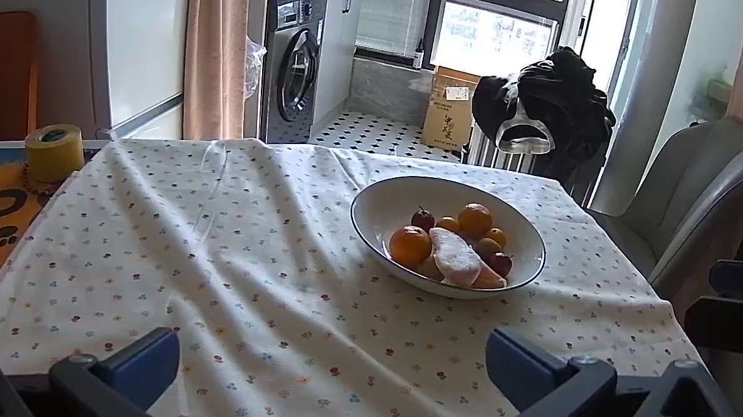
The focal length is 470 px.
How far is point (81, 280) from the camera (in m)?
0.38
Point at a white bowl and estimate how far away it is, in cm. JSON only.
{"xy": [387, 205], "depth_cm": 51.2}
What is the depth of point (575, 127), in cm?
120.1
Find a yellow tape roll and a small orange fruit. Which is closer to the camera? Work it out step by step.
Yellow tape roll: at (56, 157), depth ≈ 50.4 cm
Small orange fruit: at (407, 245), depth ≈ 43.5 cm
Comparison: 43.5 < 50.4
Closer to the camera: small orange fruit
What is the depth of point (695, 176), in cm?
99.4
